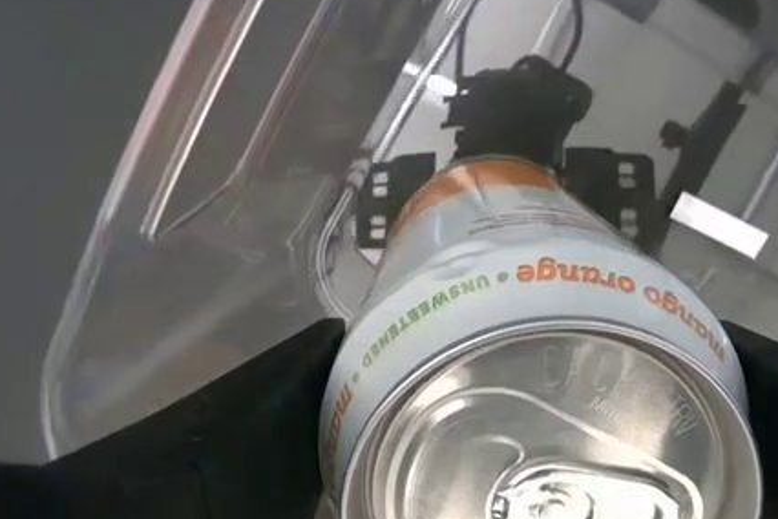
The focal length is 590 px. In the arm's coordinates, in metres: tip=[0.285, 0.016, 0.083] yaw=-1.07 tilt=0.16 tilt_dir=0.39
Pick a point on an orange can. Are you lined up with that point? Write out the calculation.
Orange can: pixel (539, 390)
Spot straight below the gripper: (534, 352)
Offset right in the image ≈ -0.003 m
Offset up in the image ≈ 0.007 m, after correcting for the viewing angle (in raw pixels, the point is below the landing spot)
Image right, in the arm's axes = (cos(yaw), sin(yaw)) = (cos(-1.07), sin(-1.07)) = (0.480, -0.877)
Image up, in the arm's axes = (-sin(yaw), cos(yaw)) = (0.877, 0.480)
Move = offset right · image right + offset up · image up = -0.003 · (0.480, -0.877) + 0.007 · (0.877, 0.480) = (0.005, 0.006) m
Target = tip + move = (0.285, 0.016) + (0.005, 0.006) = (0.290, 0.022) m
Distance to move = √(0.005² + 0.006²) = 0.008 m
Lined up (within 0.02 m)? 0.008 < 0.02, so yes
